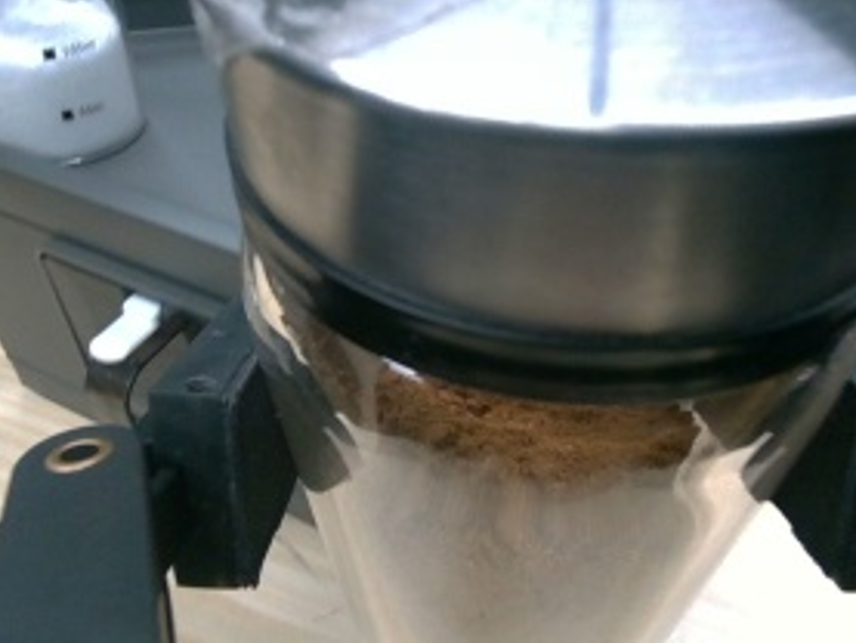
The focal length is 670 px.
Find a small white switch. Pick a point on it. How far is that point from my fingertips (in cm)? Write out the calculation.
Where the fingertips would meet: at (509, 311), depth ≈ 11.2 cm
Small white switch: at (118, 341), depth ≈ 19.4 cm
Forward = object depth − fingertip depth = 19.4 − 11.2 = 8.2 cm
Right of the fingertips ≈ -10.6 cm
Down from the fingertips ≈ 1.4 cm
Total distance = √(forward² + right² + down²) = √(8.2² + (-10.6)² + 1.4²) = 13.5 cm
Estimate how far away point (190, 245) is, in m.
0.18
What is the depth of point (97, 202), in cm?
19.1
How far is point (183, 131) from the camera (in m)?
0.30
